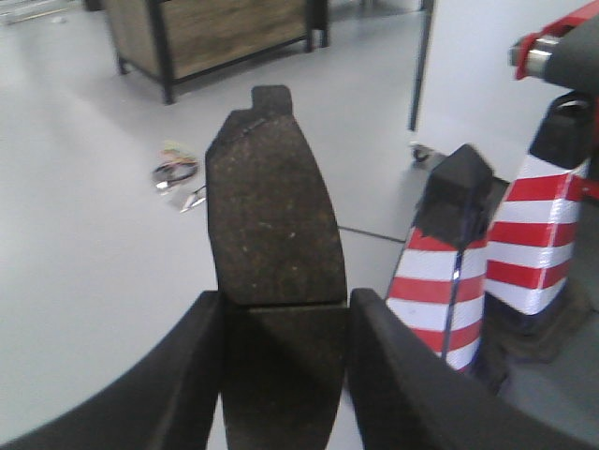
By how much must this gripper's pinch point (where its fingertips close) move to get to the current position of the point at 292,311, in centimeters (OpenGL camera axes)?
(0.1, 0.3, -0.2)

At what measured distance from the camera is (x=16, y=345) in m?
1.348

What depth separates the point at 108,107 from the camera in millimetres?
2588

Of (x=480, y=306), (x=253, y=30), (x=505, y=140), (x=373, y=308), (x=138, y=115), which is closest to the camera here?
(x=373, y=308)

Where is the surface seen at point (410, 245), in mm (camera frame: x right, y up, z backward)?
(245, -76, -928)

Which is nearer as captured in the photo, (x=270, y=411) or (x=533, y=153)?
(x=270, y=411)

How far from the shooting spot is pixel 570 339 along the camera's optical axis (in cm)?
125.5

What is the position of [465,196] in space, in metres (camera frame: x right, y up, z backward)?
(0.309, 0.019, -0.809)

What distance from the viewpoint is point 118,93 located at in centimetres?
273.4

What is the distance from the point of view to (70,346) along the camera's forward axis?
1.255m

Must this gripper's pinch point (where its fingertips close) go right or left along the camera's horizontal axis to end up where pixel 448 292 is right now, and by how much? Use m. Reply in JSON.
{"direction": "right", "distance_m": 0.314}

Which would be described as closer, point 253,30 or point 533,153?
point 533,153

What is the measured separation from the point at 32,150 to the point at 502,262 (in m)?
2.112

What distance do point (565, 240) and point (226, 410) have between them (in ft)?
4.078

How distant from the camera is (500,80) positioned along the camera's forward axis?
154.8 centimetres

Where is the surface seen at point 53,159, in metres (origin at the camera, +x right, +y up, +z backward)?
(-1.088, 0.221, -2.169)

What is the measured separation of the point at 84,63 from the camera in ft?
10.331

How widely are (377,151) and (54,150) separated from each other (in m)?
1.531

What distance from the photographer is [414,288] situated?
3.185 ft

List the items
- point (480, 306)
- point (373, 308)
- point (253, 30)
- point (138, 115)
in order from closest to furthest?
point (373, 308) < point (480, 306) < point (138, 115) < point (253, 30)

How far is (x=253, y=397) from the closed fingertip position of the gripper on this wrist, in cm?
2.5

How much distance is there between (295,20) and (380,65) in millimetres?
615

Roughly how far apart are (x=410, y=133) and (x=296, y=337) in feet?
7.032

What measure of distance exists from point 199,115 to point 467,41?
138.1 centimetres

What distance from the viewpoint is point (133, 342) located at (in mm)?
1262

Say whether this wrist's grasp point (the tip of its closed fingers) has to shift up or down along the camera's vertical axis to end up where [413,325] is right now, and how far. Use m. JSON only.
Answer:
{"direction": "down", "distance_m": 0.227}

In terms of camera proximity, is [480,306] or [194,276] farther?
[194,276]
